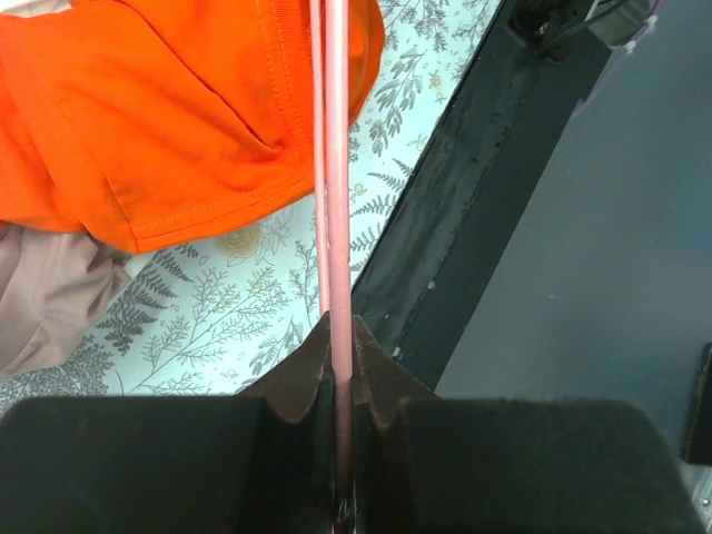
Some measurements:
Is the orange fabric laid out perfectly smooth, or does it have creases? It has some creases and folds in it.
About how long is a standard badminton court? A standard badminton court is 13.4 metres long, or about 44 feet.
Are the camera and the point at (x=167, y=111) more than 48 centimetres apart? no
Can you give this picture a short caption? Gripper above clothes on patterned surface
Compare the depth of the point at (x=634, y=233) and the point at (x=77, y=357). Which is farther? point at (x=634, y=233)
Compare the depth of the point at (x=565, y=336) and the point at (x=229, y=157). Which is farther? point at (x=565, y=336)
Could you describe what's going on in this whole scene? A dark gripper reaches in from the bottom of the view, with thin pink rods running up the middle. Beyond it, bright orange fabric and some dusty pinkish-beige fabric lie on a pale surface printed with ferns and flowers. A black edge separates that surface from a plain grey area on the right.
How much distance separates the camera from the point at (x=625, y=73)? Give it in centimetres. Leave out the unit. 46.3
